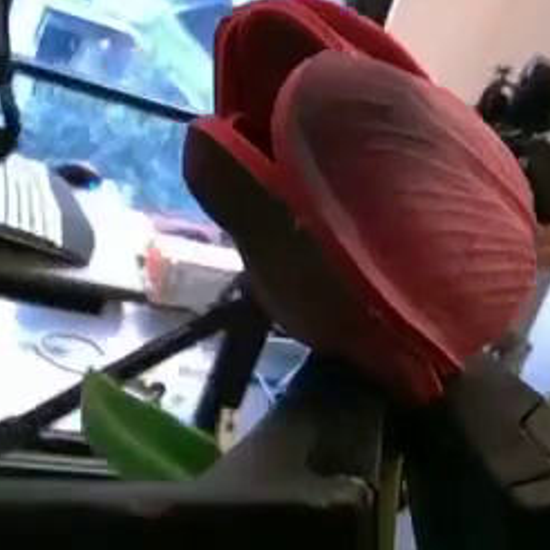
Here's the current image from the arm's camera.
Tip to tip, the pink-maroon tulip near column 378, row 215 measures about 5.2 cm.
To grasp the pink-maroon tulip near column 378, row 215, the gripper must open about 3.5 cm.
